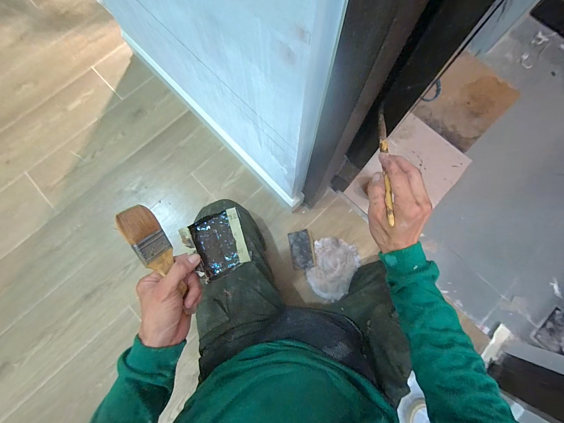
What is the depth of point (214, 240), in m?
0.338
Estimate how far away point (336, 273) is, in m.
0.733
